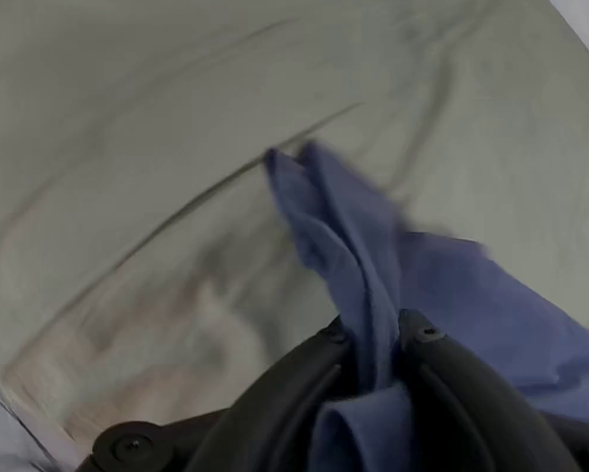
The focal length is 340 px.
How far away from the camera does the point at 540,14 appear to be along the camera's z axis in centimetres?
49.2

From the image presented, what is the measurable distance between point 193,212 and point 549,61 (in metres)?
0.62

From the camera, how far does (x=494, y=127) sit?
28.2 cm

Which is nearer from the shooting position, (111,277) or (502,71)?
(111,277)

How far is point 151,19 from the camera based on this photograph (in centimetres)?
18.5

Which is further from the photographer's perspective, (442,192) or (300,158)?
(442,192)

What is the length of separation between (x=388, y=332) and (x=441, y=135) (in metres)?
0.21

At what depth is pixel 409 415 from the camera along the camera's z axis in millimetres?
80

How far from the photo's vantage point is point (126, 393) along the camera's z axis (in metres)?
0.14

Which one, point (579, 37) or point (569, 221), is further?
point (579, 37)

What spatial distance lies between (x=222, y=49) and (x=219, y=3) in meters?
0.05

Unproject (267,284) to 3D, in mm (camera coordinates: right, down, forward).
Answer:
(-15, 26, 179)

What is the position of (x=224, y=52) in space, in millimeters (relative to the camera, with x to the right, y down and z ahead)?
(-52, -117, 199)

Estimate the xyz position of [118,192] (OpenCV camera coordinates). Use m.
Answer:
(-0.092, -0.019, 0.163)

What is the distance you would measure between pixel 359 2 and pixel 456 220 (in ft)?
0.72

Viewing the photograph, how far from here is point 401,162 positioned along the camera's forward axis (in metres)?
0.23

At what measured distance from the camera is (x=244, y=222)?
0.596ft

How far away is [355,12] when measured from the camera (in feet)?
0.82

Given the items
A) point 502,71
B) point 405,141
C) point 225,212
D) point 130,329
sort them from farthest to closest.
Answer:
point 502,71 > point 405,141 > point 225,212 > point 130,329

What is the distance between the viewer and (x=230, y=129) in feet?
0.62

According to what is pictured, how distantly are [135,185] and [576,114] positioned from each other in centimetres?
61.7

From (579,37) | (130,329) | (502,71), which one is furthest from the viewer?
(579,37)

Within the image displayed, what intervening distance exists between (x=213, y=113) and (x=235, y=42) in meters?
0.06
